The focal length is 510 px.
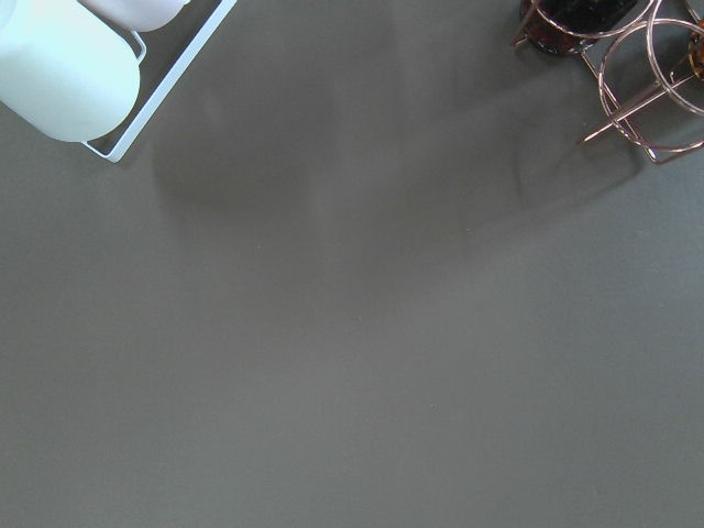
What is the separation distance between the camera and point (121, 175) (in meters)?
0.394

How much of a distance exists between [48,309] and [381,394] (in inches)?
10.25

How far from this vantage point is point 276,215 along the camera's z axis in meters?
0.388

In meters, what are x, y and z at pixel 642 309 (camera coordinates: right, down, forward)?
(0.212, 0.031, 0.373)

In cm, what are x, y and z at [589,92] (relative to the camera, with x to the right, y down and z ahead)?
(17.8, -13.1, 38.5)

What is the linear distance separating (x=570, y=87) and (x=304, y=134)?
0.669ft

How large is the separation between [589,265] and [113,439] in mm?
376

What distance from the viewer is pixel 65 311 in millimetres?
389

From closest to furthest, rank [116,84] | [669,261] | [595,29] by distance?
[116,84]
[595,29]
[669,261]

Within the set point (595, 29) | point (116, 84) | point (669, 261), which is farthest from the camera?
point (669, 261)

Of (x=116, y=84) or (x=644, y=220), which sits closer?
(x=116, y=84)

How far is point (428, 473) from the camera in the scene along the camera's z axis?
373mm

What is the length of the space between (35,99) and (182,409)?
23.0 centimetres

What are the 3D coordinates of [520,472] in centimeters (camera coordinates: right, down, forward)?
(12.2, 14.9, 37.0)

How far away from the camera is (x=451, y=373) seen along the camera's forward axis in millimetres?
376

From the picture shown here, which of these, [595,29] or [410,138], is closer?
[595,29]

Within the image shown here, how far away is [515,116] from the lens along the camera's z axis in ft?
1.264

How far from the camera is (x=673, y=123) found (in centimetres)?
38.1

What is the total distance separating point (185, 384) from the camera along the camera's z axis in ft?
1.256

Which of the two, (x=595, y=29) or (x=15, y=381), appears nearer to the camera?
(x=595, y=29)

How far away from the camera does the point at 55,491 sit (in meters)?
0.382

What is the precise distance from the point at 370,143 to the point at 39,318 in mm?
285

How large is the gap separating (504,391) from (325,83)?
0.267 meters
